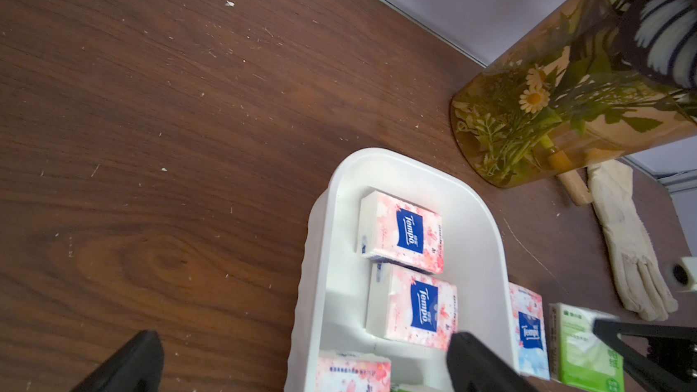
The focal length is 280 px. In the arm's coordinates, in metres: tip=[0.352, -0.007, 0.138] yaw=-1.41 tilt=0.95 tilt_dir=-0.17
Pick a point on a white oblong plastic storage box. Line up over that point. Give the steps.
White oblong plastic storage box: pixel (320, 283)
Going straight down, the gripper lands at: (239, 324)
Offset right in the picture ≈ 0.034 m
Offset up in the picture ≈ 0.022 m
Picture right, in the arm's axes = (cos(yaw), sin(yaw)) = (cos(-1.41), sin(-1.41)) = (0.160, -0.987)
Picture up, in the arm's axes = (-sin(yaw), cos(yaw)) = (0.987, 0.160)
Move = offset right × picture right + offset up × picture up = 0.034 × (0.160, -0.987) + 0.022 × (0.987, 0.160) = (0.027, -0.030) m
Target = tip + move = (0.352, -0.007) + (0.027, -0.030) = (0.379, -0.037) m
Length of the move = √(0.027² + (-0.030)²) = 0.040 m
Already lined up (within 0.02 m)? 0.040 ≥ 0.02, so no
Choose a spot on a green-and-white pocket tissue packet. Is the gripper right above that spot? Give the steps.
Green-and-white pocket tissue packet: pixel (585, 364)
Going straight down, the gripper lands at: (239, 324)
Offset right in the picture ≈ 0.348 m
Offset up in the picture ≈ -0.039 m
Picture right, in the arm's axes = (cos(yaw), sin(yaw)) = (cos(-1.41), sin(-1.41)) = (0.160, -0.987)
Picture up, in the arm's axes = (-sin(yaw), cos(yaw)) = (0.987, 0.160)
Move = offset right × picture right + offset up × picture up = 0.348 × (0.160, -0.987) + (-0.039) × (0.987, 0.160) = (0.017, -0.350) m
Target = tip + move = (0.352, -0.007) + (0.017, -0.350) = (0.369, -0.357) m
Length of the move = √(0.017² + (-0.350)²) = 0.350 m
Lined up (within 0.02 m)? 0.350 ≥ 0.02, so no
